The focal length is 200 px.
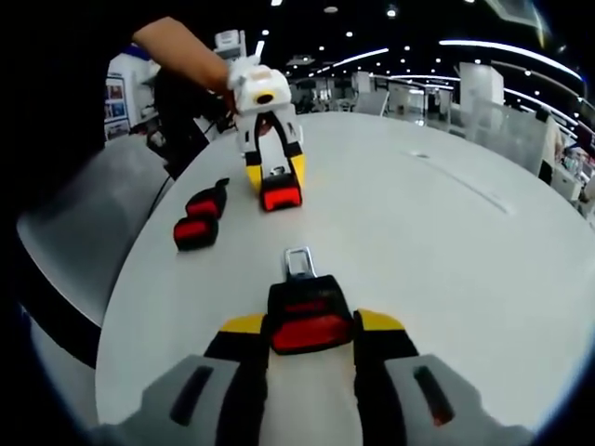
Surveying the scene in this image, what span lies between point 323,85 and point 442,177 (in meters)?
6.615

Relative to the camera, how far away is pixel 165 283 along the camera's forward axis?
0.161m

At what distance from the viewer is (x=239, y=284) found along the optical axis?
15.9 cm

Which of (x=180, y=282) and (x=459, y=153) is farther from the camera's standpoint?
(x=459, y=153)

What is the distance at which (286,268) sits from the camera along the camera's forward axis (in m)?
0.166

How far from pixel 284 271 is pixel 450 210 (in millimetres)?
232

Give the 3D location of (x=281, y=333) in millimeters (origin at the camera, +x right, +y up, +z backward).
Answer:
(-12, -57, -95)

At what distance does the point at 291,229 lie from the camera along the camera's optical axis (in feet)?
0.711

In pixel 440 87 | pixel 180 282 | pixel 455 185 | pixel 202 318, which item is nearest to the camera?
pixel 202 318

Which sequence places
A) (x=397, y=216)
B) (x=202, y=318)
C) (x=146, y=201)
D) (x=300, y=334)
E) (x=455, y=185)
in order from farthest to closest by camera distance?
(x=146, y=201), (x=455, y=185), (x=397, y=216), (x=202, y=318), (x=300, y=334)

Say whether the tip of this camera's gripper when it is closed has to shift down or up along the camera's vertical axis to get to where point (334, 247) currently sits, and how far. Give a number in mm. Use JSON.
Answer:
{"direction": "up", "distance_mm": 43}

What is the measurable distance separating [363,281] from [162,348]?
17.7 centimetres

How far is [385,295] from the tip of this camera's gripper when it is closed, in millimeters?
60

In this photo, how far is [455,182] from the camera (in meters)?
0.285

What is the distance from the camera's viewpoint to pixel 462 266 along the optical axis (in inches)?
5.56

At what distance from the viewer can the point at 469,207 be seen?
0.216 meters

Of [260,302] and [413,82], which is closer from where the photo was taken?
[260,302]

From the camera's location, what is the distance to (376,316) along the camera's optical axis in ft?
0.313

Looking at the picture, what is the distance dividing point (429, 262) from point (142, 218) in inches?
18.50

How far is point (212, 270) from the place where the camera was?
0.174m

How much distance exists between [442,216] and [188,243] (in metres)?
0.304

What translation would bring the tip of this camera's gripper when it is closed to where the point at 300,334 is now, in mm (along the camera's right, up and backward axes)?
(-6, 4, 30)

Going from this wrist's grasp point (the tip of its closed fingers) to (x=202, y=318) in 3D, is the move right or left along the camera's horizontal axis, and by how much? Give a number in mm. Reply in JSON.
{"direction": "left", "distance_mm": 86}

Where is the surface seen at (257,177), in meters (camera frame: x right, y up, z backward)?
(-0.064, 0.070, -0.257)

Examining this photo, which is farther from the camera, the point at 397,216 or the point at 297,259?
the point at 397,216

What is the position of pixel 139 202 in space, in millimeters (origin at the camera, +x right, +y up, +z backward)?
(-347, 55, -304)

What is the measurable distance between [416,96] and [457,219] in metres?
6.455
